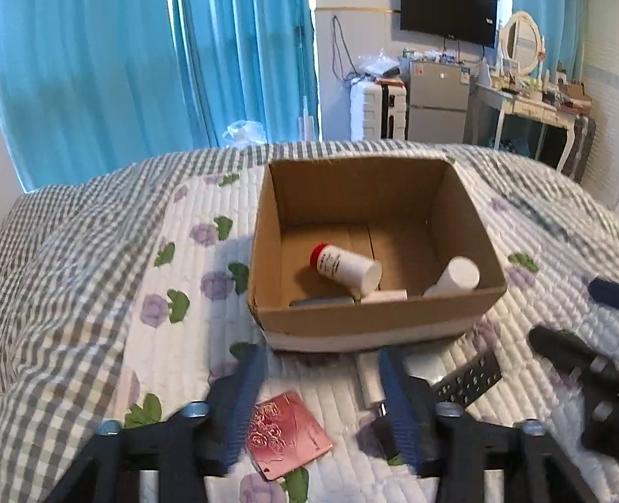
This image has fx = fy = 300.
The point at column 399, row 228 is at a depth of 40.3 centimeters.
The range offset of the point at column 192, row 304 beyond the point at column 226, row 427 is 24.6 centimeters.
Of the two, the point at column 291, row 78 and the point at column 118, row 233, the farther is the point at column 291, row 78.
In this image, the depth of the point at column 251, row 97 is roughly 200.0 centimeters.
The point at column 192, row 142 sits 202.9 centimeters from the camera.
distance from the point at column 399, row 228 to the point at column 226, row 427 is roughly 37.4 centimeters
